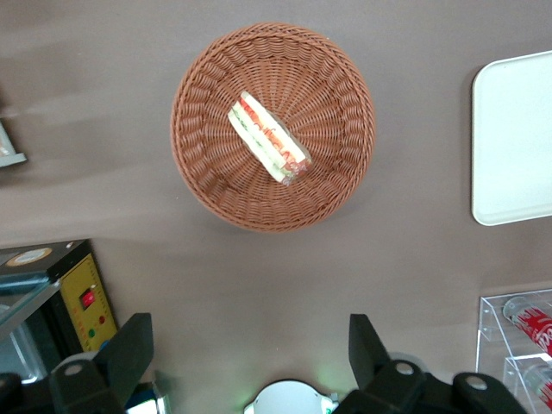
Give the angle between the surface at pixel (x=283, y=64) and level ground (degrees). ~3 deg
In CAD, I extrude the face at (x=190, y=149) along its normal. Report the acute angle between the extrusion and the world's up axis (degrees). ~59 deg
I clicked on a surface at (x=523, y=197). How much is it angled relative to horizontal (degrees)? ~0 deg
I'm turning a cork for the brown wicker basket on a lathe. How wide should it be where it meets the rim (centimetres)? ~27 centimeters
